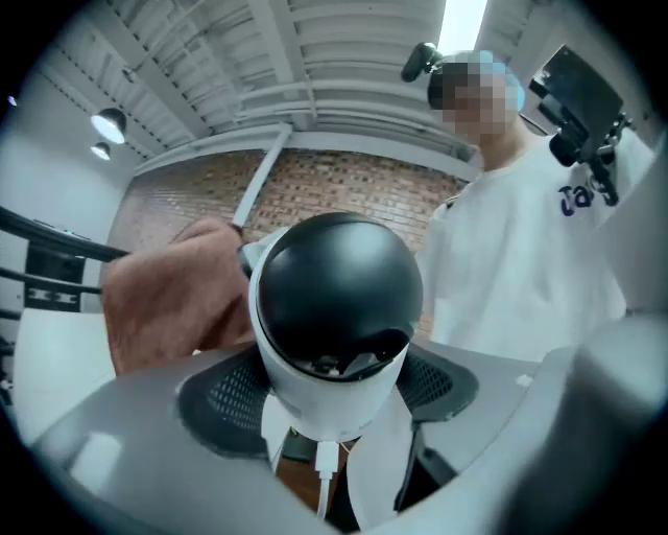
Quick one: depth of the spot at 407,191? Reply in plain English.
Looks like 3.9 feet.

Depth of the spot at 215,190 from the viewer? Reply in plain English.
Roughly 4.7 feet from the viewpoint.

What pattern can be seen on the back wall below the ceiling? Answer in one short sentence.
The wall has a pattern of rows of reddish-brown bricks.

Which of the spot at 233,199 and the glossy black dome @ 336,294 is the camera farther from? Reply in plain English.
The spot at 233,199 is farther.

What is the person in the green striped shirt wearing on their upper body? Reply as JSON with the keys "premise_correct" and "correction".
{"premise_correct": false, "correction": "The person's shirt is not green and striped; it is a white top with dark lettering on it."}

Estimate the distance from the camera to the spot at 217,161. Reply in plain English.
It's 5.1 feet away.

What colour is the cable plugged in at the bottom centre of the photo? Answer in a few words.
White

